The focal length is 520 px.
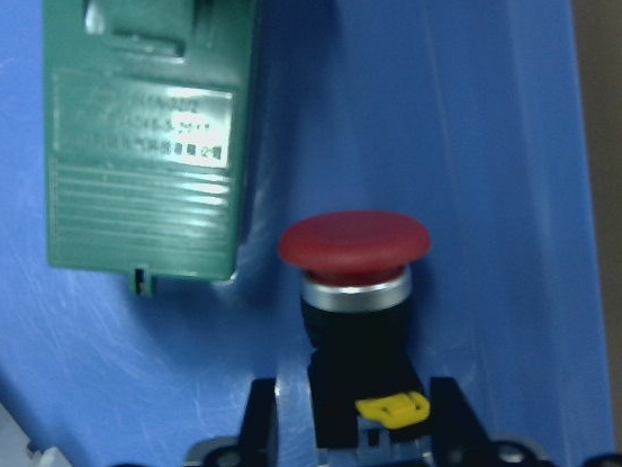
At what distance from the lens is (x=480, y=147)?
140mm

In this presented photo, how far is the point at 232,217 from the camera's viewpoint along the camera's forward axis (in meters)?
0.122

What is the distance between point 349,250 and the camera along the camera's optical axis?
0.412ft

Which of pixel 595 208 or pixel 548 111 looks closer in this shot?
pixel 548 111

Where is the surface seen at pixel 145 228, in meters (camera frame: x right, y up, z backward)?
(-0.038, 0.001, -0.119)

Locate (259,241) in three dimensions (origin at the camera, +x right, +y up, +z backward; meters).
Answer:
(-0.015, -0.002, -0.152)

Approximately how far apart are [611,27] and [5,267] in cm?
18.4

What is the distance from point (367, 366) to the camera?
134mm

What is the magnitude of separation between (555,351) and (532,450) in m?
0.041

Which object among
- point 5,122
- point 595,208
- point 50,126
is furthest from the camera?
point 595,208

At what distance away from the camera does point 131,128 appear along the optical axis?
111mm

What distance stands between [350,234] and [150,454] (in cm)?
9.9

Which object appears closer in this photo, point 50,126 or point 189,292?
point 50,126

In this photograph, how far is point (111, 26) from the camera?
10.3 centimetres

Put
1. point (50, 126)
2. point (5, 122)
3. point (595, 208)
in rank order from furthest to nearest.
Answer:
1. point (595, 208)
2. point (5, 122)
3. point (50, 126)

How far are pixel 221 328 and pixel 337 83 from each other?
0.079 metres

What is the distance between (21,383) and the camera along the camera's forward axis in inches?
6.18

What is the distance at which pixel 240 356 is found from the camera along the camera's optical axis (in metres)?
0.161

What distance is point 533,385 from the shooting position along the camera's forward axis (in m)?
0.153

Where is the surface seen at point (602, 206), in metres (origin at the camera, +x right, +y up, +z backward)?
(0.090, 0.008, -0.159)

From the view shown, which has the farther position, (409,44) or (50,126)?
(409,44)
